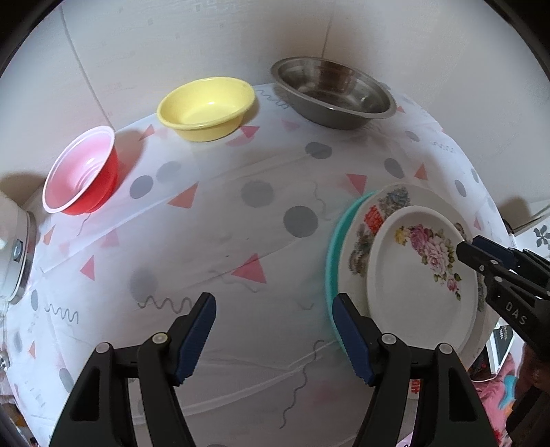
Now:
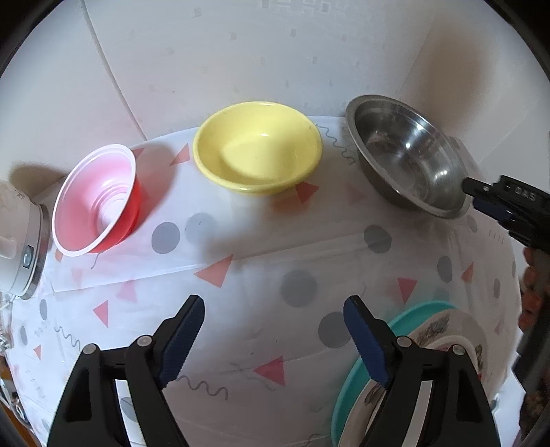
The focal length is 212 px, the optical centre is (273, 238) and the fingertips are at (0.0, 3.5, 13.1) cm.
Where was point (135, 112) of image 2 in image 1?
[106, 108]
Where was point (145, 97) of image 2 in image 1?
[113, 94]
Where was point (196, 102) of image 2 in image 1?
[154, 93]
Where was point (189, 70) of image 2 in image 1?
[145, 67]
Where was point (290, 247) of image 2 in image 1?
[244, 166]
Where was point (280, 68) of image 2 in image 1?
[216, 54]
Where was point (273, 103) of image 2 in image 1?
[213, 77]
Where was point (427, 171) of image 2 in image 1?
[354, 101]
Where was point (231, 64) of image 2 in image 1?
[177, 57]
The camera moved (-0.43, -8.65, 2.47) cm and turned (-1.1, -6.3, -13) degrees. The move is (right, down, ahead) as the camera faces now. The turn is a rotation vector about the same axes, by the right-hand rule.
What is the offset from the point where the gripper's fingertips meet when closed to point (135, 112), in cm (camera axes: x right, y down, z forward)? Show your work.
Match in image 1: (106, 108)
Lens distortion: too large to triangulate
Depth ≈ 18.9 cm
Right of the camera ≈ -17.3 cm
Down from the camera ≈ -15.8 cm
Offset = (right, down, depth) − fingertips = (-17.3, -15.8, 18.9) − (0.0, 3.5, 13.1) = (-17.3, -19.3, 5.8) cm
Would the fingertips close on that exact spot? no
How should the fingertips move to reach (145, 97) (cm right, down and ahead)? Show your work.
Match in image 1: (113, 94)
Lens distortion: too large to triangulate
Depth ≈ 17.6 cm
Right of the camera ≈ -15.2 cm
Down from the camera ≈ -16.9 cm
Offset = (right, down, depth) − fingertips = (-15.2, -16.9, 17.6) − (0.0, 3.5, 13.1) = (-15.2, -20.4, 4.5) cm
Would the fingertips close on that exact spot? no
